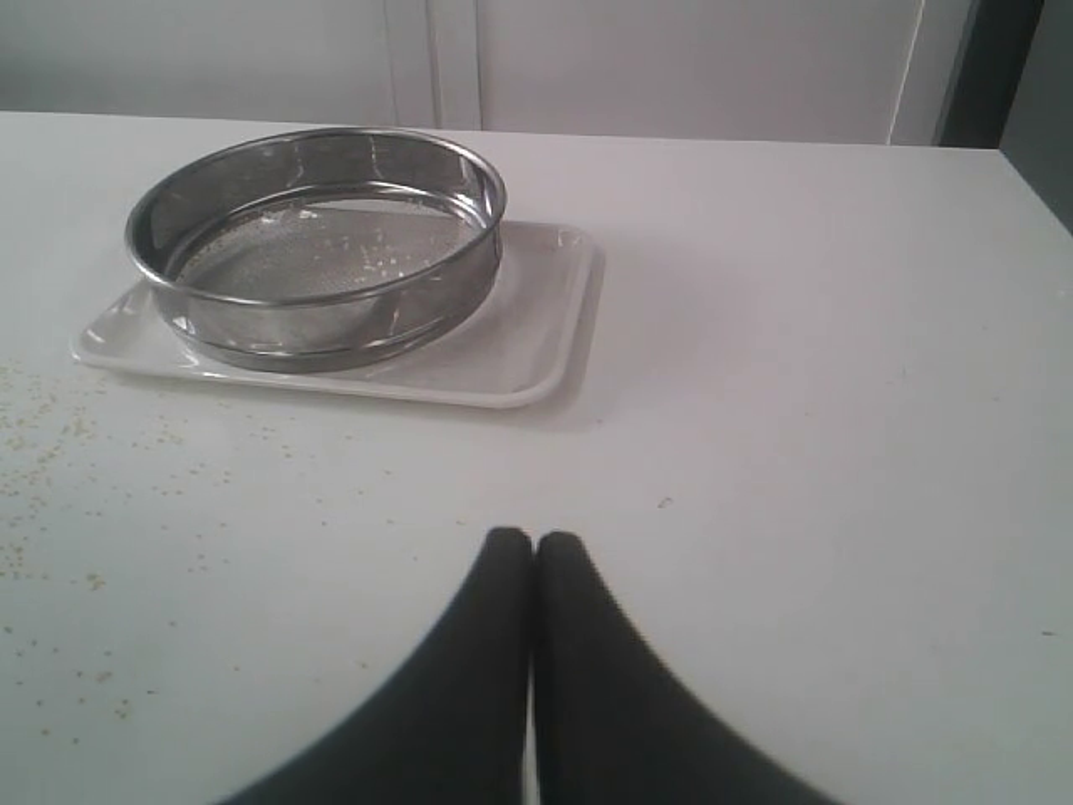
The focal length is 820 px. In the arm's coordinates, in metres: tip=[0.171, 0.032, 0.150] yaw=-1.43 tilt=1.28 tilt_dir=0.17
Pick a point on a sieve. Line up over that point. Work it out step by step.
Sieve: pixel (321, 321)
Going straight down, the gripper lands: below the image
Gap right in the image: about -0.115 m
Gap up in the image: about 0.270 m
Image right, in the arm's axes = (cos(yaw), sin(yaw)) = (cos(-1.43), sin(-1.43)) = (0.140, -0.990)
Image up, in the arm's axes = (-sin(yaw), cos(yaw)) = (0.990, 0.140)
Move = gap right * image right + gap up * image up = -0.115 * (0.140, -0.990) + 0.270 * (0.990, 0.140) = (0.251, 0.152) m
Goal = tip + move = (0.171, 0.032) + (0.251, 0.152) = (0.422, 0.184) m
Length of the move = sqrt(0.251^2 + 0.152^2) = 0.293 m
Lined up already (within 0.02 m)? 0.293 >= 0.02, so no
